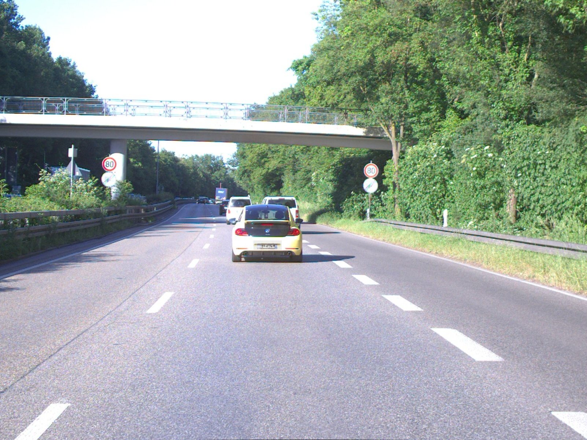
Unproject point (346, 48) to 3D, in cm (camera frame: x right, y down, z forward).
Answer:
(273, -877, 6459)

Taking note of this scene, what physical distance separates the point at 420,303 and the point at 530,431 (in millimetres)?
11346

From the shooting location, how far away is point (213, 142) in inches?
3025

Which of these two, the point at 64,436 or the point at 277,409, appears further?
the point at 277,409

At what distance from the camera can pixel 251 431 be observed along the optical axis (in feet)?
28.1

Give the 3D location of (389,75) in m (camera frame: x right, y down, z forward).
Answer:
(4.98, -7.46, 65.20)

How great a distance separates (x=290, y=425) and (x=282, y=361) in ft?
12.2

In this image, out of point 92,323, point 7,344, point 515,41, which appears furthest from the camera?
point 515,41

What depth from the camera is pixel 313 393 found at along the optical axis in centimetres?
1034

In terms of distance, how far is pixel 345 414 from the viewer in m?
9.25

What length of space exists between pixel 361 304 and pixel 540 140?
66.2 feet

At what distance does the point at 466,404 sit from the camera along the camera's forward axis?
9.82 meters

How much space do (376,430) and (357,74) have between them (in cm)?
5564

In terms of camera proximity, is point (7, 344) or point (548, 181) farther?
point (548, 181)

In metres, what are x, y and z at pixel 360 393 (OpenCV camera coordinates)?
(0.55, 1.41, 10.25)

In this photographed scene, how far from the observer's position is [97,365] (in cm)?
1190

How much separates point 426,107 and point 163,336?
1937 inches

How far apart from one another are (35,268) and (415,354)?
16.8 m

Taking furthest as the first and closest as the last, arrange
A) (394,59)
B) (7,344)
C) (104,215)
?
(394,59)
(104,215)
(7,344)

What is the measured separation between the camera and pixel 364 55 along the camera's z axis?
62.6 m

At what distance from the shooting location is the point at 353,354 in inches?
513

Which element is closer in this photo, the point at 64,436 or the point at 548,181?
the point at 64,436

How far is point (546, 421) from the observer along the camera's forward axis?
9.04 m
